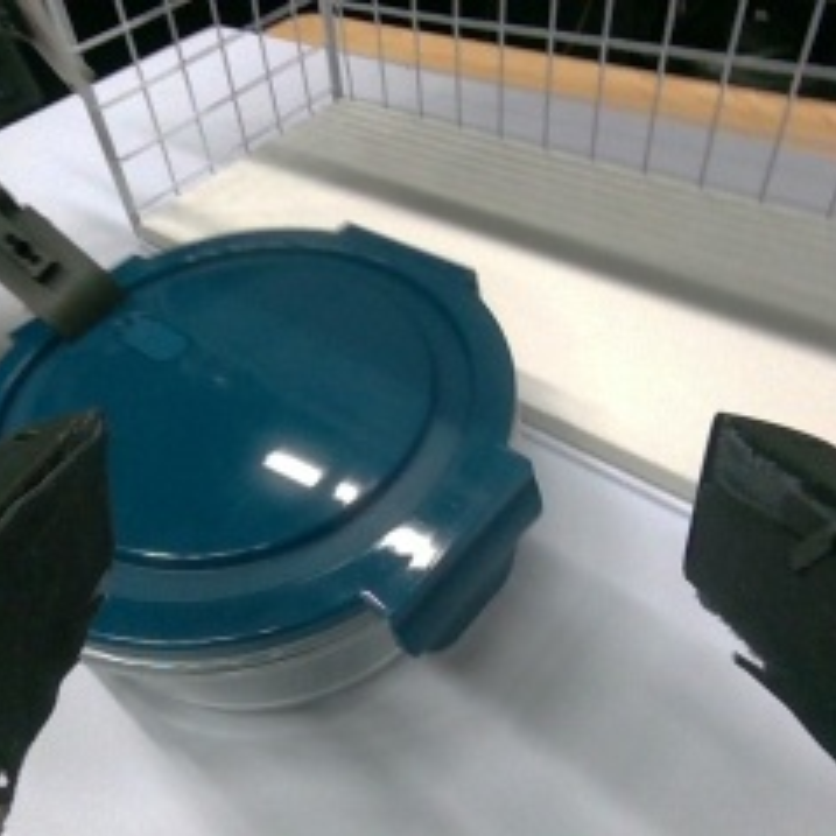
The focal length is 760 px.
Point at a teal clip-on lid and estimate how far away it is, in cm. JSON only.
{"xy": [260, 411], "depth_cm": 19.0}
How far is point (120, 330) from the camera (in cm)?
22.0
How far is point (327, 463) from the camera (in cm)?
17.5
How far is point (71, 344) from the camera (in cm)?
21.9
